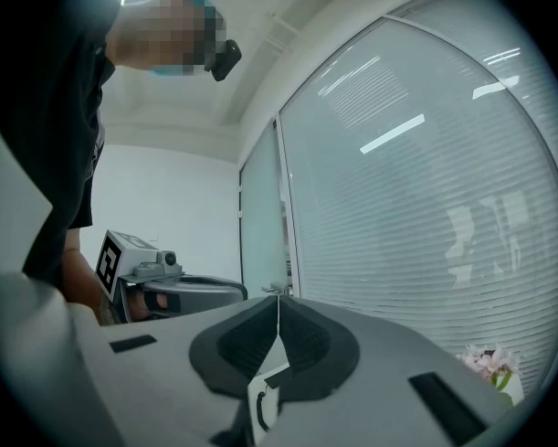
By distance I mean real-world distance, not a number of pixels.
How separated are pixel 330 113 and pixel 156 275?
897mm

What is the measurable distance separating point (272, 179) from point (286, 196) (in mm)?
237

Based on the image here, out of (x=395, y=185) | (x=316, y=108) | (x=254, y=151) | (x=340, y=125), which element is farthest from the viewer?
(x=254, y=151)

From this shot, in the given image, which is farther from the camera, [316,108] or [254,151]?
[254,151]

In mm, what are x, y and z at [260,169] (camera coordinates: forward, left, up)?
(1172, 161, 478)

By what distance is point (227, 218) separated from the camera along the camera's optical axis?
1.54 metres

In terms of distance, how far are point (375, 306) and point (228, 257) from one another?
1.38 meters

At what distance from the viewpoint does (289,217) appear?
0.79 meters

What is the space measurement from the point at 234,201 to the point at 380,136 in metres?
1.54

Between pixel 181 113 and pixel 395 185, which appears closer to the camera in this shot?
pixel 395 185

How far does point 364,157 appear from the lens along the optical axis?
1.516 ft

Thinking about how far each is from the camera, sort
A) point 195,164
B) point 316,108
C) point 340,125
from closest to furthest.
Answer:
1. point 340,125
2. point 316,108
3. point 195,164

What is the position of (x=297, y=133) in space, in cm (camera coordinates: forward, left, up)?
(81.1, -12.1, 59.4)

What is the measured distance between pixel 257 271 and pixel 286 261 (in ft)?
1.41

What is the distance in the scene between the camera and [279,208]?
857 mm

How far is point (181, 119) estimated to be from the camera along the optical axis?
5.072 ft

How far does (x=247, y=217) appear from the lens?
1387 millimetres

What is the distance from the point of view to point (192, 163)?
1.48 m

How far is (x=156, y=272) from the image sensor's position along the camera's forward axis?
0.12m

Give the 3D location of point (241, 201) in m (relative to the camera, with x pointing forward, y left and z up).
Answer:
(1.595, 0.444, 0.261)

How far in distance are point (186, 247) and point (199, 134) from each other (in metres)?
1.61

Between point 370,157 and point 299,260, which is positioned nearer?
point 370,157

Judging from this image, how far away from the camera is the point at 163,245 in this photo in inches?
44.44
